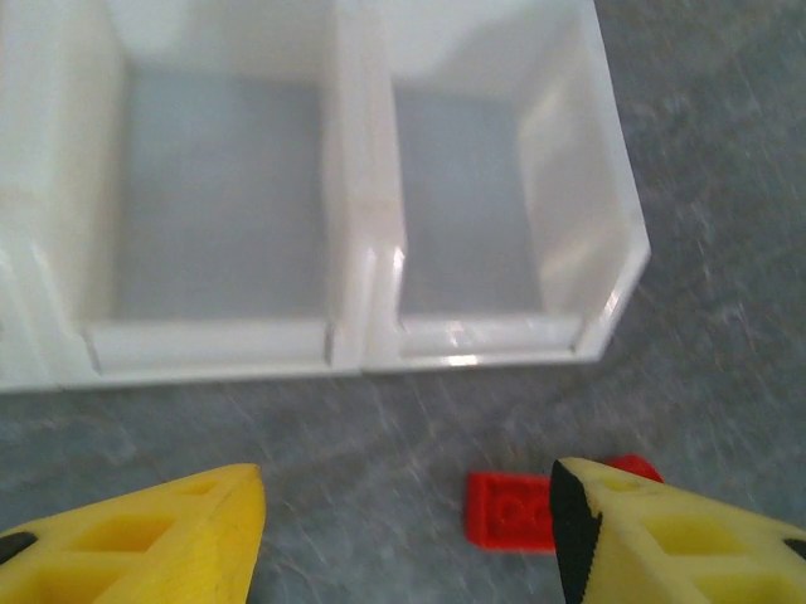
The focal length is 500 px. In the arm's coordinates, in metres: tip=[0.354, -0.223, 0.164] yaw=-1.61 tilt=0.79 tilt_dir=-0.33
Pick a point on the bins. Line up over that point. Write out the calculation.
Bins: pixel (365, 339)
Where the gripper would land: (316, 469)
Gap right in the picture ≈ 0.014 m
Gap up in the picture ≈ 0.054 m
Picture right, in the arm's axes = (cos(yaw), sin(yaw)) = (cos(-1.61), sin(-1.61)) = (-0.039, -0.999)
Picture up, in the arm's axes = (-sin(yaw), cos(yaw)) = (0.999, -0.039)
Move = gap right · picture right + gap up · picture up = 0.014 · (-0.039, -0.999) + 0.054 · (0.999, -0.039) = (0.053, -0.016) m
New position = tip + move = (0.354, -0.223) + (0.053, -0.016) = (0.407, -0.239) m
Length of the move = √(0.053² + (-0.016)²) = 0.055 m
Lined up to begin with (within 0.02 m)? 0.055 ≥ 0.02, so no
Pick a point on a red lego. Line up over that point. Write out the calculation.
Red lego: pixel (509, 511)
Where the gripper would land: (316, 469)
Gap right in the picture ≈ 0.087 m
Gap up in the picture ≈ -0.020 m
Picture right, in the arm's axes = (cos(yaw), sin(yaw)) = (cos(-1.61), sin(-1.61)) = (-0.039, -0.999)
Picture up, in the arm's axes = (-sin(yaw), cos(yaw)) = (0.999, -0.039)
Move = gap right · picture right + gap up · picture up = 0.087 · (-0.039, -0.999) + (-0.020) · (0.999, -0.039) = (-0.023, -0.086) m
New position = tip + move = (0.354, -0.223) + (-0.023, -0.086) = (0.331, -0.309) m
Length of the move = √((-0.023)² + (-0.086)²) = 0.089 m
Lined up to begin with (within 0.02 m)? 0.089 ≥ 0.02, so no
